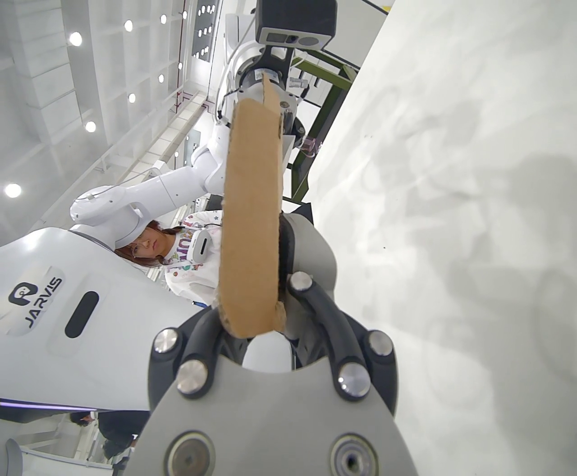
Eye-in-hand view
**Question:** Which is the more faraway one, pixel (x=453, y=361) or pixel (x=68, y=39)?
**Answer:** Pixel (x=68, y=39)

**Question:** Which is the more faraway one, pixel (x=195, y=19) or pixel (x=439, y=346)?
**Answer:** Pixel (x=195, y=19)

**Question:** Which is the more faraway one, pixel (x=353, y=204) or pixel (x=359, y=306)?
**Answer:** Pixel (x=353, y=204)

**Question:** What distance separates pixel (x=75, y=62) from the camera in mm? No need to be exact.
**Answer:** 3562 millimetres

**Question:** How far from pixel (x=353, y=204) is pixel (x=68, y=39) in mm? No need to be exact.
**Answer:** 5788 millimetres

